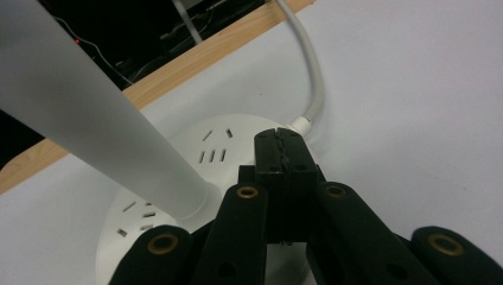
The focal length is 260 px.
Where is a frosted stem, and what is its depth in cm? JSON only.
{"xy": [89, 119], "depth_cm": 6.7}
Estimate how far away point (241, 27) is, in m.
0.309
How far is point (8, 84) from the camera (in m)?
0.055
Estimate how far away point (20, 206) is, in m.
0.224
